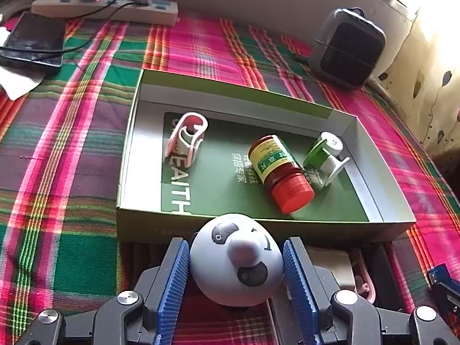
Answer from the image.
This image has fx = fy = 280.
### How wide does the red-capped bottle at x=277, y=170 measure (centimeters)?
Just about 3.0 cm.

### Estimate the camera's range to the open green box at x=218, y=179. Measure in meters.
I'd say 0.211 m.

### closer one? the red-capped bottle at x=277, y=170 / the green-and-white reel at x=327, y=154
I'd say the red-capped bottle.

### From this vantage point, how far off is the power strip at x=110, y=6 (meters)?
0.346 m or so.

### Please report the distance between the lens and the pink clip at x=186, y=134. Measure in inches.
8.3 in or so.

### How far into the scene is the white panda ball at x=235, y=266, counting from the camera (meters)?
Looks like 0.106 m.

